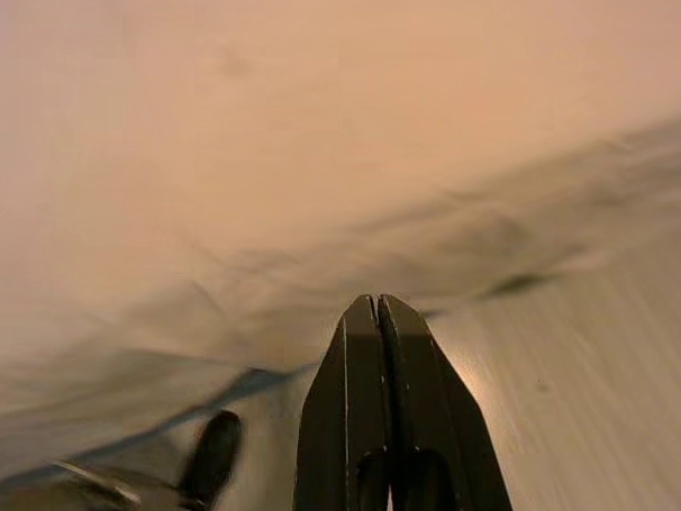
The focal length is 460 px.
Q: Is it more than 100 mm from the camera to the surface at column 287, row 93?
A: yep
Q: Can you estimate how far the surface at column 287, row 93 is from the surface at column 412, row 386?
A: 209 mm
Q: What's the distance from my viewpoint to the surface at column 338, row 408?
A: 74 mm
